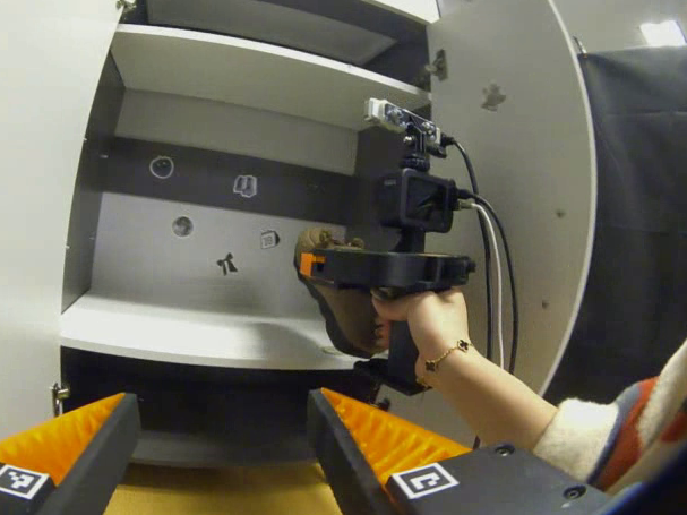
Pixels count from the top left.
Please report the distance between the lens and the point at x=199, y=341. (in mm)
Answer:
441mm
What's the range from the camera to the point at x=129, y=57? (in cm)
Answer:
38.7cm
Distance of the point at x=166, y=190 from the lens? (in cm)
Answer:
58.9cm
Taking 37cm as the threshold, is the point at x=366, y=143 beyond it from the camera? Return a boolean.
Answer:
True
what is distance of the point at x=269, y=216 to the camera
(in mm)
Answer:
676mm
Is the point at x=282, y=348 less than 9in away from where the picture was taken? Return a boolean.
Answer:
False
